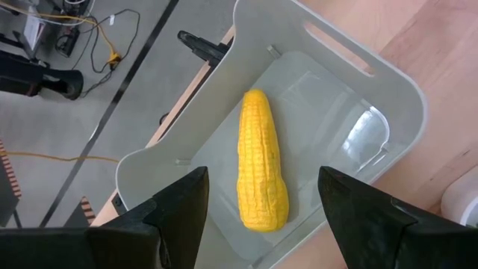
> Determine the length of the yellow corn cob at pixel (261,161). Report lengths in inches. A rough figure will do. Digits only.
5
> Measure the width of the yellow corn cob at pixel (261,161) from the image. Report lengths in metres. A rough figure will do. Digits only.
0.04
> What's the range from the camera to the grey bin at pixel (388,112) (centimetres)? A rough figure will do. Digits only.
17
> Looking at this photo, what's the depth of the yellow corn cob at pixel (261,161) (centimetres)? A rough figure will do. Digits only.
20
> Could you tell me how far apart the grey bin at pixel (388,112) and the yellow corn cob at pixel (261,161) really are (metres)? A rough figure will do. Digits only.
0.10
